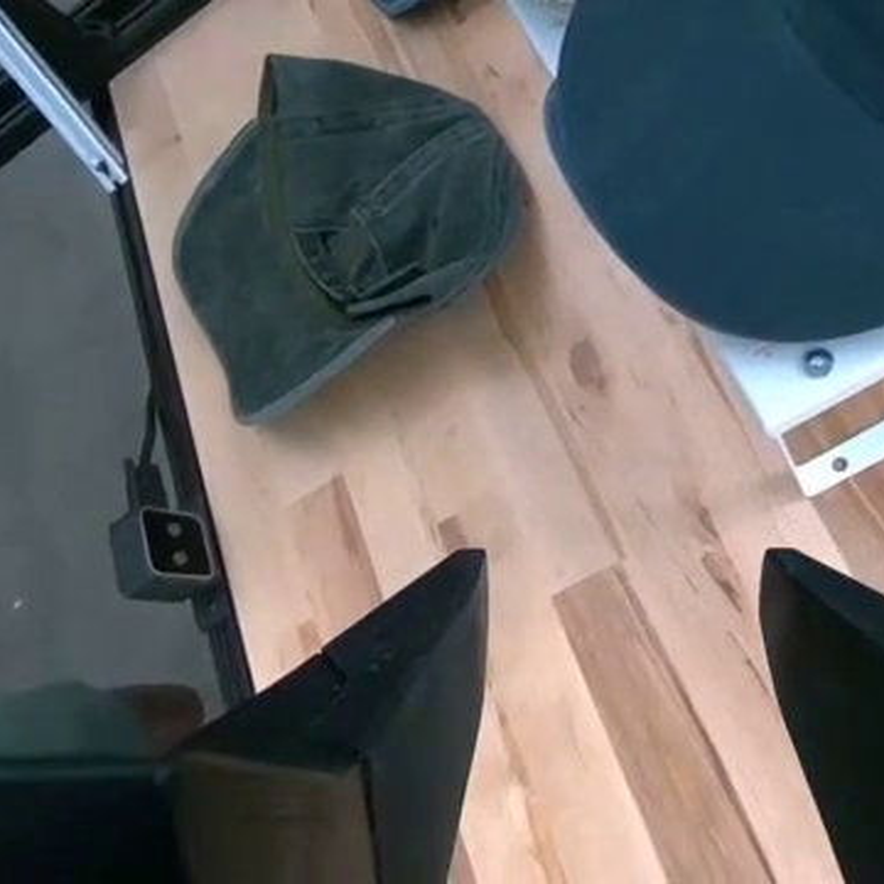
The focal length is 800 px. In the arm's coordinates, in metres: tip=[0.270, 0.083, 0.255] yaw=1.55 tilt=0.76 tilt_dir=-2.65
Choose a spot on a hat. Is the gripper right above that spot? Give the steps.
Hat: at (352, 219)
Going straight down, the gripper lands at: (849, 644)
Error right in the image ≈ -0.257 m
Error up in the image ≈ 0.251 m
Image right, in the arm's axes = (cos(yaw), sin(yaw)) = (cos(1.55), sin(1.55)) = (0.021, 1.000)
Image up, in the arm's axes = (-sin(yaw), cos(yaw)) = (-1.000, 0.021)
Move = error right × image right + error up × image up = -0.257 × (0.021, 1.000) + 0.251 × (-1.000, 0.021) = (-0.256, -0.252) m
New position = tip + move = (0.270, 0.083) + (-0.256, -0.252) = (0.014, -0.169) m
Distance to move = √((-0.256)² + (-0.252)²) = 0.359 m
Lined up (within 0.02 m)? 0.359 ≥ 0.02, so no
